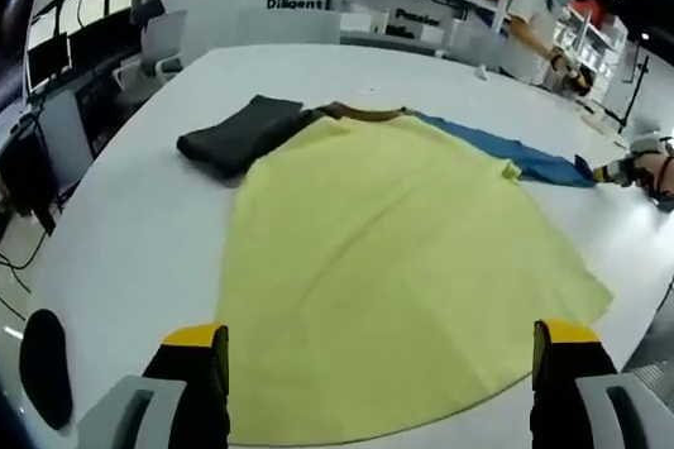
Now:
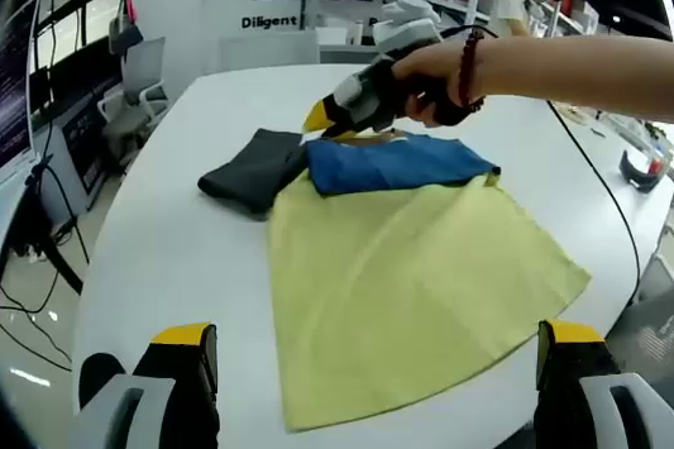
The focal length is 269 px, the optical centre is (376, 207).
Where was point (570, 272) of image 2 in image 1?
[591, 289]
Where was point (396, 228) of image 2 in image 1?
[387, 212]
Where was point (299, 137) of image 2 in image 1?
[297, 105]
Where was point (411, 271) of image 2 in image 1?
[397, 266]
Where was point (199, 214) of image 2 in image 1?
[171, 176]
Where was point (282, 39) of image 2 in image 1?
[302, 18]
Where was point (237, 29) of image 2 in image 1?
[261, 9]
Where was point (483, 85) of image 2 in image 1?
moved
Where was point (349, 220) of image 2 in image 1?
[332, 197]
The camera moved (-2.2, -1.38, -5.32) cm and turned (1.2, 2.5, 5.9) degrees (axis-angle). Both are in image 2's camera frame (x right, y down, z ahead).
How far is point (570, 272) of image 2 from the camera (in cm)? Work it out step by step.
Match in image 1: (591, 289)
Lens distortion: too large to triangulate
Estimated depth ≈ 27.5 cm
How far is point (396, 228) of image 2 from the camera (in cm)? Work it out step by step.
Match in image 1: (387, 212)
Lens distortion: small
Without the rotation = (387, 212) rotated by (-1.2, -2.5, -5.9) degrees = (376, 217)
Disparity in x = 376 - 396 = -20 px
Pixels from centre = 376 - 376 = 0 px
Depth = (focal length · move right - pixels from centre · move ahead) / disparity = (269 · (-2.2) - 0 · (-5.32)) / (-20) = (-591.8 - 0) / (-20) = -591.8 / (-20) = 29.6 cm
